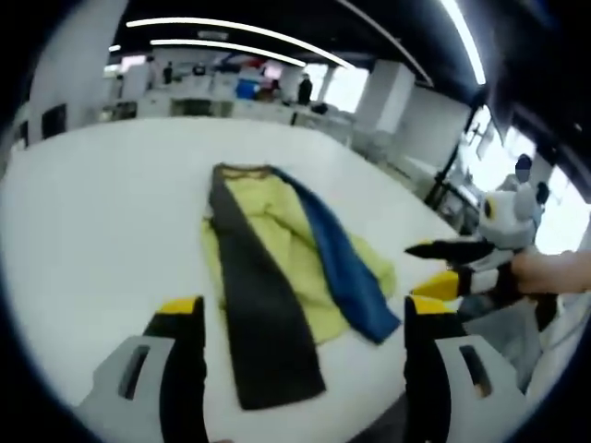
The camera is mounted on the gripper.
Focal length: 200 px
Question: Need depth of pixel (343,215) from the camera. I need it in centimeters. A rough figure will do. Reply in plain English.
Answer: Around 44 cm.

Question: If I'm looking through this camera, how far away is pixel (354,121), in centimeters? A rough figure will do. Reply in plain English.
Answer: Around 239 cm.

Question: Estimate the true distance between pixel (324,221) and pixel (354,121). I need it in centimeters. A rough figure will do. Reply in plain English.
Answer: approx 252 cm

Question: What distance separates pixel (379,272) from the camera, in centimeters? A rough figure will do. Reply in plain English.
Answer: Somewhere near 29 cm.

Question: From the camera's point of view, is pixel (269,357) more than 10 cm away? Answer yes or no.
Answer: yes

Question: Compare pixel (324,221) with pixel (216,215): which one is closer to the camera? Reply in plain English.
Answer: Pixel (216,215), it seems.

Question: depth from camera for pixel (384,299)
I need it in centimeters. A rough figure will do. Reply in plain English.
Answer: Depth: 26 cm.

